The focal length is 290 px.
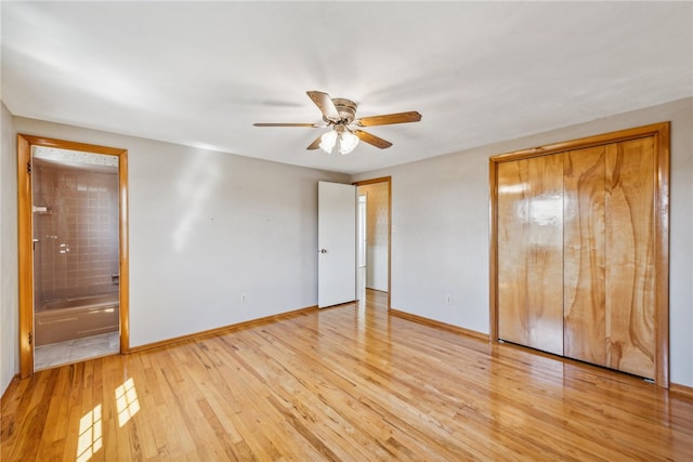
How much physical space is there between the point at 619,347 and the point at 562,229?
45.0 inches

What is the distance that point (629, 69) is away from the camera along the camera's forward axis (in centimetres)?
180

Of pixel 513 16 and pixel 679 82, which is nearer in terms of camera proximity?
pixel 513 16

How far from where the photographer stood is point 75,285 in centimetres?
418

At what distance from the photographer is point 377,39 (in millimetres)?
1471

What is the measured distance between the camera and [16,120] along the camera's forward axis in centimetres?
252

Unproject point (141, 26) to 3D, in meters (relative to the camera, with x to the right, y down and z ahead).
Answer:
(-0.99, -0.99, 1.38)

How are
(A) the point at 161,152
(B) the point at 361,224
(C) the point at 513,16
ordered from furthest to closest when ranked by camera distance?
(B) the point at 361,224 > (A) the point at 161,152 > (C) the point at 513,16

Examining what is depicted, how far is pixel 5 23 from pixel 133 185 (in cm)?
190

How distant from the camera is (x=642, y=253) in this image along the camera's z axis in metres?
2.47

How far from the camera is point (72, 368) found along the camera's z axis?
106 inches

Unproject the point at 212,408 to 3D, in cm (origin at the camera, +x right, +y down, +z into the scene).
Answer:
(-99, 131, 212)

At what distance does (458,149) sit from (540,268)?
5.46 ft

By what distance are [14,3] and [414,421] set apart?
3.05m

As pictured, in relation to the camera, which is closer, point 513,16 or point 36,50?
point 513,16

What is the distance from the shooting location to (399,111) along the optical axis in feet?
7.87

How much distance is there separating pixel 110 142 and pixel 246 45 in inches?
92.6

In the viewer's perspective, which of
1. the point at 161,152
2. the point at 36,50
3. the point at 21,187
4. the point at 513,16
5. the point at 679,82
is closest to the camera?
the point at 513,16

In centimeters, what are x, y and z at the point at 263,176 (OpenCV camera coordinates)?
(-119, -78, 411)

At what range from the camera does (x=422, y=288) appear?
160 inches

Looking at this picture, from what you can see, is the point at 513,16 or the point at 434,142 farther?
the point at 434,142

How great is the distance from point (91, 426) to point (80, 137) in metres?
2.55

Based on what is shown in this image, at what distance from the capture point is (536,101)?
7.34 ft
